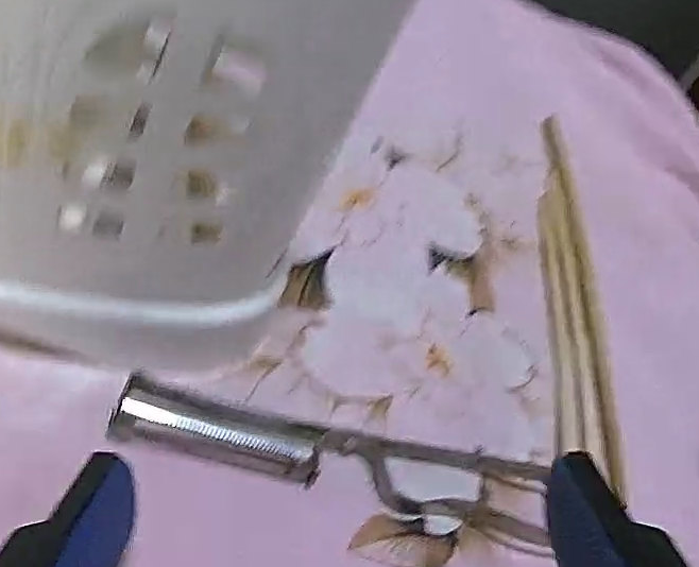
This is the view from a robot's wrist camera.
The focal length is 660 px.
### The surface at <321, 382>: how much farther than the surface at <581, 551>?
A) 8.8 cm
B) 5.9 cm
A)

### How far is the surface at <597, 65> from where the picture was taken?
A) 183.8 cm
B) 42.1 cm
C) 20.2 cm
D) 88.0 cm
B)

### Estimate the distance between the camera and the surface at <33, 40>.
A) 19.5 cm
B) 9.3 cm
B)

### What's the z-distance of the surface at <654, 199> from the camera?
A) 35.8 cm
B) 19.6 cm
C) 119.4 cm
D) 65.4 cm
A)

